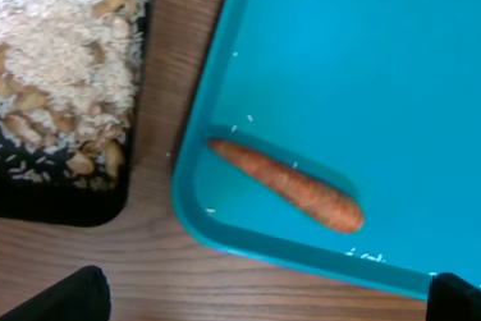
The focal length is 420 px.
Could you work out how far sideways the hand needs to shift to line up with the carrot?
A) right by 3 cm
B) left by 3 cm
A) right by 3 cm
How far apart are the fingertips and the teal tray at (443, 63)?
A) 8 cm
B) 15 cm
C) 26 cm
C) 26 cm
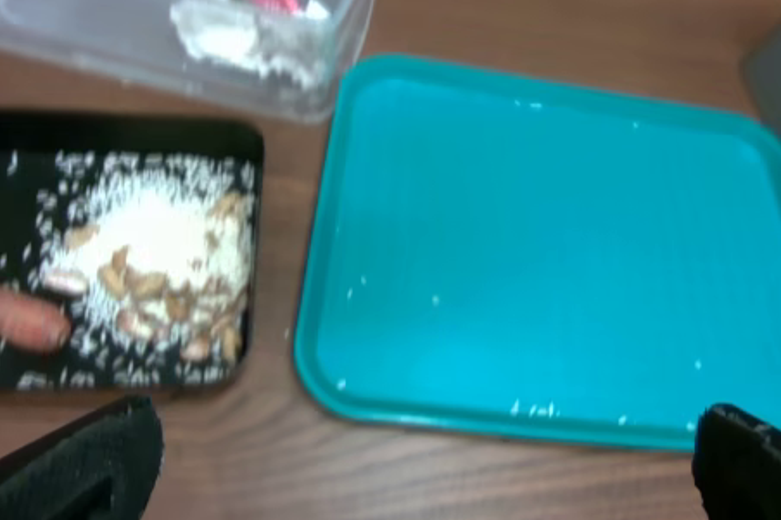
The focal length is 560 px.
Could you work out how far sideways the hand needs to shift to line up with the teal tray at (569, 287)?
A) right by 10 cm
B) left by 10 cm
A) right by 10 cm
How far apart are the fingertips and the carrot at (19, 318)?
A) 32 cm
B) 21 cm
A) 32 cm
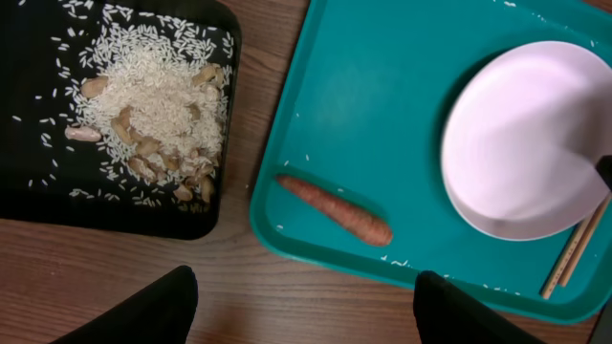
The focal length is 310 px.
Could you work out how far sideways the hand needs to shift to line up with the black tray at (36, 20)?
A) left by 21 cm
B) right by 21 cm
A) left by 21 cm
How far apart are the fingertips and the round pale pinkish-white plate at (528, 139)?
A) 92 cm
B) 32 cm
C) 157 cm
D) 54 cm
B) 32 cm
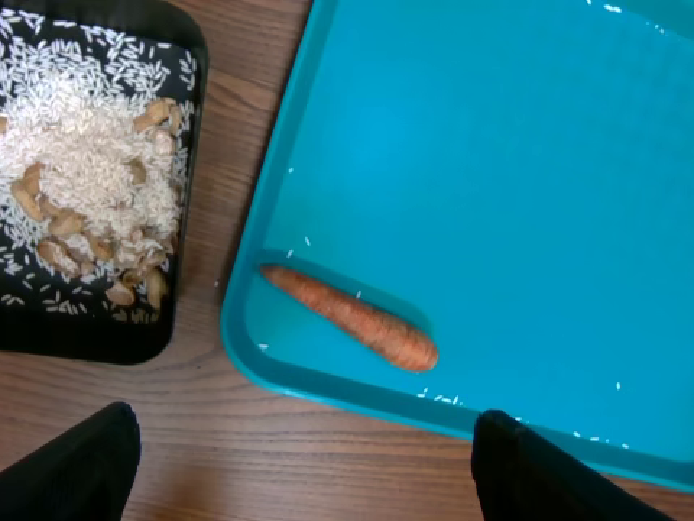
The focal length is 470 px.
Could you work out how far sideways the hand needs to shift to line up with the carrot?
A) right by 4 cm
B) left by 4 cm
A) right by 4 cm
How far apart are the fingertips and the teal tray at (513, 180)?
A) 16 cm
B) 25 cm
B) 25 cm
